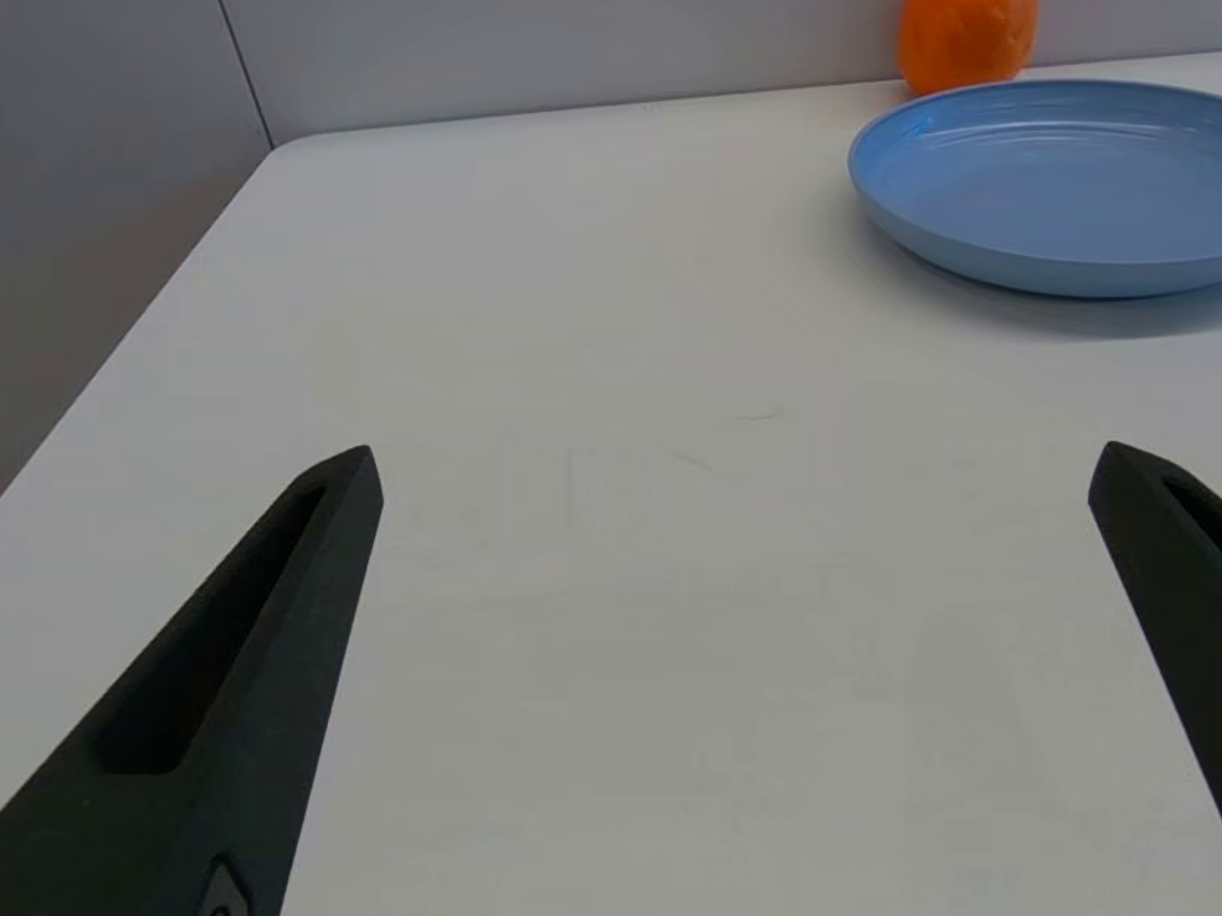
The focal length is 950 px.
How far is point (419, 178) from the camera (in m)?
0.526
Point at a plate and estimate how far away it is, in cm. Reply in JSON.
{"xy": [1097, 181], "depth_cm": 44.0}
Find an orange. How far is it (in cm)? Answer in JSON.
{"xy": [966, 27], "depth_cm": 49.8}
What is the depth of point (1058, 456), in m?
0.302
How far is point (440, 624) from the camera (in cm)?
27.3
